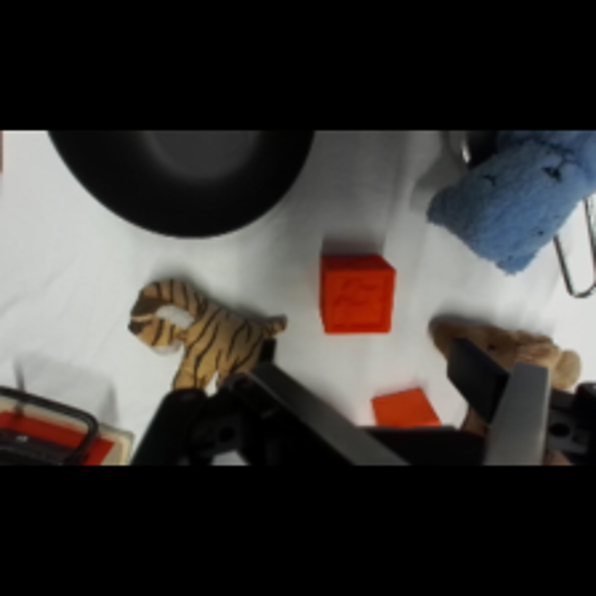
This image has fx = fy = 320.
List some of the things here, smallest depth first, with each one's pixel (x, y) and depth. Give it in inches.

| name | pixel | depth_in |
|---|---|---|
| blue cloth | [517, 200] | 7.8 |
| striped tiger toy | [166, 317] | 10.3 |
| orange square block | [357, 294] | 10.5 |
| black bowl | [166, 182] | 10.5 |
| brown plush toy | [501, 347] | 11.6 |
| orange square block | [408, 408] | 13.2 |

